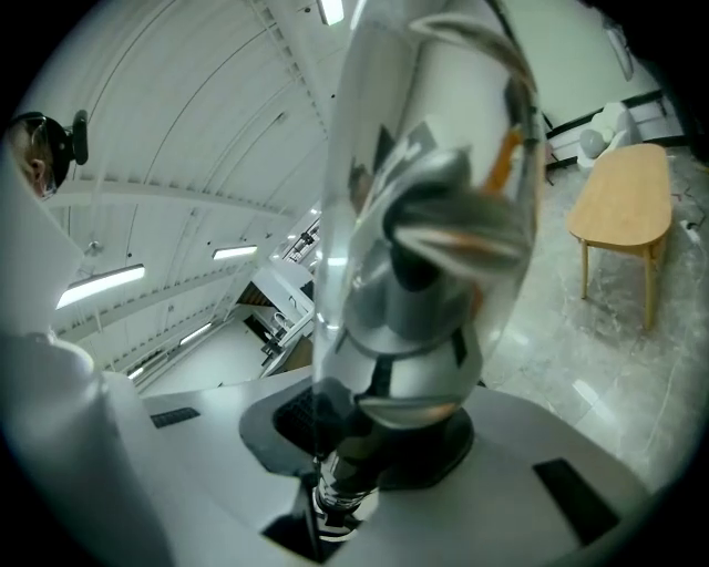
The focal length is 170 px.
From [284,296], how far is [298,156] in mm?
3901

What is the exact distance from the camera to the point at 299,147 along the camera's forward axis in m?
2.285

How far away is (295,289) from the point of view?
188.11 inches

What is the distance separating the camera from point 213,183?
1.565 m

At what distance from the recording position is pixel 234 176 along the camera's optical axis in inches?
69.80

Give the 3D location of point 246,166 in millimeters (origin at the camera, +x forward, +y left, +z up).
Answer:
(1807, 1497, 1618)

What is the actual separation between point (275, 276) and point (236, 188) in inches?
116.22

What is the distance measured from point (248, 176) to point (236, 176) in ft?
0.733

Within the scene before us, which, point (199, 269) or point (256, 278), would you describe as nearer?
point (199, 269)

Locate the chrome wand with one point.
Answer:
(428, 210)

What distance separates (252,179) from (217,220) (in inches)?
33.53

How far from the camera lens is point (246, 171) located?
6.149 ft

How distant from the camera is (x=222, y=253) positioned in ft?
7.855

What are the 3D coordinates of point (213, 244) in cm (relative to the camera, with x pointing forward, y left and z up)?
(244.4, 253.3, 70.2)

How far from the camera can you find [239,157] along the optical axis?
5.232ft

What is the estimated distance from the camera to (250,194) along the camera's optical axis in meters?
2.343
